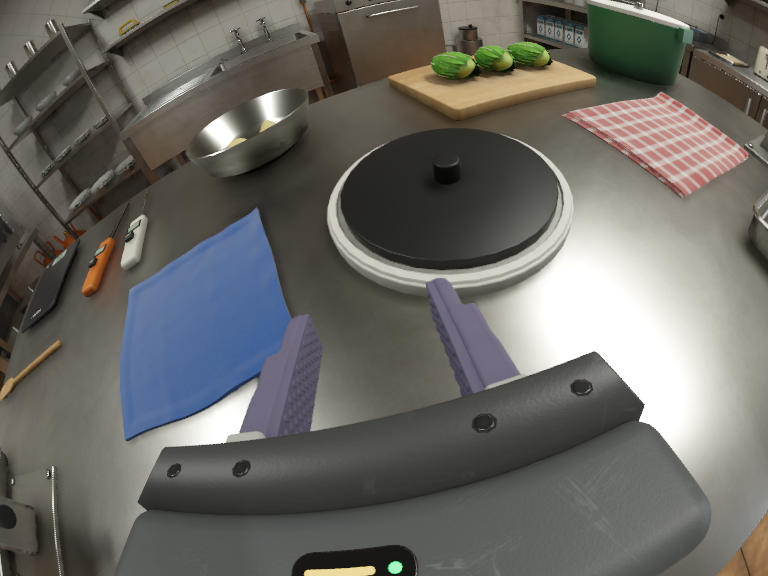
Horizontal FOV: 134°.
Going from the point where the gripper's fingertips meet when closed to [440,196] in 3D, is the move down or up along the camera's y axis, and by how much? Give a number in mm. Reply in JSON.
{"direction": "up", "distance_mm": 101}

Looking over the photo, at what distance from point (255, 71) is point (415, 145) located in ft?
5.02

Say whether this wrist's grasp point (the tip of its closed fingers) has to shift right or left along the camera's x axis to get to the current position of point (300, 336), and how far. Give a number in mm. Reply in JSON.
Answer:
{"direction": "left", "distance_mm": 29}

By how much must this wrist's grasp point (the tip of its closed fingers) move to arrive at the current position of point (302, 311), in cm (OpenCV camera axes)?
(-6.8, 0.8, 13.8)

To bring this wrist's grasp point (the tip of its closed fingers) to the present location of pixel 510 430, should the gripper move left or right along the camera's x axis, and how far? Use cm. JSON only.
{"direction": "right", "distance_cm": 2.8}

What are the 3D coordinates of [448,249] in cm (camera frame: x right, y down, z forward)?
(5.3, -3.1, 26.4)

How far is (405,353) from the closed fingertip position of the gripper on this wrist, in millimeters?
103

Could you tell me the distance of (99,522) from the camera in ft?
0.60

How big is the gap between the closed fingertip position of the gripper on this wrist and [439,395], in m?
0.10

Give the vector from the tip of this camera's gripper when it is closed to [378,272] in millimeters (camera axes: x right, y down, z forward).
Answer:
(1, -26, 128)

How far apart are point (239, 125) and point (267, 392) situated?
62.5 centimetres

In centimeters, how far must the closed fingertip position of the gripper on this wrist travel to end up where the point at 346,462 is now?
9.9

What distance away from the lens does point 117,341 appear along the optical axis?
0.32 m

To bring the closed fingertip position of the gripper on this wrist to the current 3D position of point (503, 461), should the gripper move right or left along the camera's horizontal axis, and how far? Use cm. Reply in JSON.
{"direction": "right", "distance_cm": 2.5}

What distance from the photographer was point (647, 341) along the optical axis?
20.2 cm

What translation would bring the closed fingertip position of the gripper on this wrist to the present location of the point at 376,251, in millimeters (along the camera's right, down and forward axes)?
(-1, -45, 137)

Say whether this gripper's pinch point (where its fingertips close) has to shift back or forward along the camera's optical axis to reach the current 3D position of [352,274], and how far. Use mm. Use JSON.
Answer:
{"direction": "forward", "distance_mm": 152}

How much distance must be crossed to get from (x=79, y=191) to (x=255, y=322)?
2.85 m

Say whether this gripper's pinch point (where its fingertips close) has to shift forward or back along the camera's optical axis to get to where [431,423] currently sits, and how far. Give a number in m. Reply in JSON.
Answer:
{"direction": "back", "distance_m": 0.093}

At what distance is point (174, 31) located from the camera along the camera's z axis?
1353 millimetres
